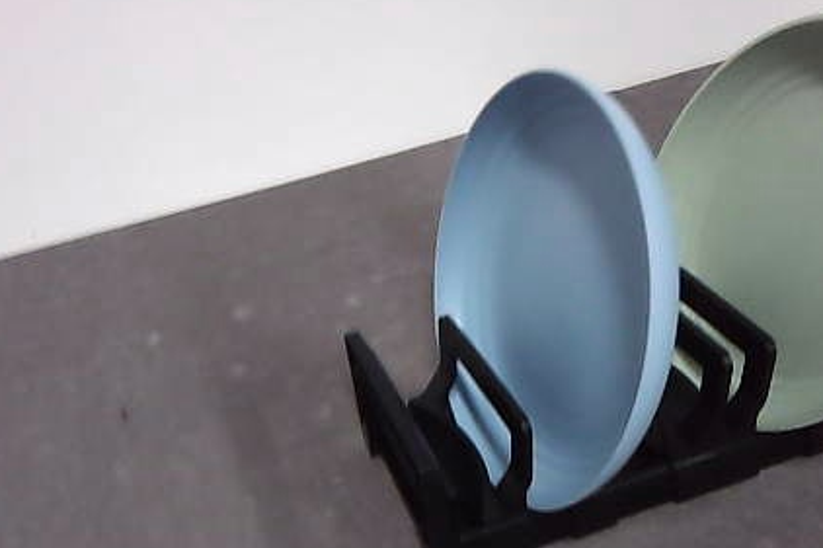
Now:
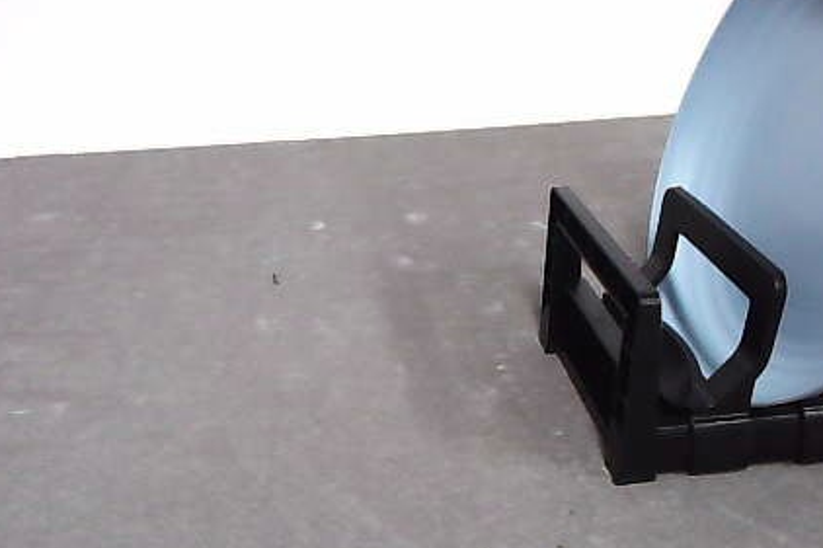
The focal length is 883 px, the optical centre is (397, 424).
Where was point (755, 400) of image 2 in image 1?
[530, 507]
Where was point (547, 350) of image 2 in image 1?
[372, 454]
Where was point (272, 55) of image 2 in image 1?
[74, 157]
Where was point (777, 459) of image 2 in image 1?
[558, 538]
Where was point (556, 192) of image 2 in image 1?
[348, 335]
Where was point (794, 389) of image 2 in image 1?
[558, 499]
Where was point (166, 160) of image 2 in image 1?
out of view
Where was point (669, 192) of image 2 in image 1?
[442, 319]
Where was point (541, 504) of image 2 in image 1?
out of view
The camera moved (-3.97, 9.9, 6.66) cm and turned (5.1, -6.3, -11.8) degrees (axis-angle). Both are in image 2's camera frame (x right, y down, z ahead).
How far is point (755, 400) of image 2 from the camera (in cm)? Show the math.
Same point in image 1: (530, 507)
Lens distortion: small
With the camera's turn undone = (530, 507) rotated by (-5.1, 6.3, 11.8) degrees = (604, 626)
Shift in y = 626 - 400 = 226 px
Pixels from centre = 626 - 424 = 202 px
Depth = (focal length * move down - pixels from centre * move ahead) / shift = (883 * 9.9 - 202 * 6.66) / 226 = (8741.7 - 1345.32) / 226 = 7396.38 / 226 = 32.7 cm
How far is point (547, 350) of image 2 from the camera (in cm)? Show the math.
Same point in image 1: (372, 454)
Lens distortion: small
With the camera's turn undone = (372, 454) rotated by (-5.1, 6.3, 11.8) degrees = (455, 537)
Shift in y = 537 - 350 = 187 px
Pixels from centre = 537 - 424 = 113 px
Depth = (focal length * move down - pixels from centre * move ahead) / shift = (883 * 9.9 - 113 * 6.66) / 187 = (8741.7 - 752.58) / 187 = 7989.12 / 187 = 42.7 cm
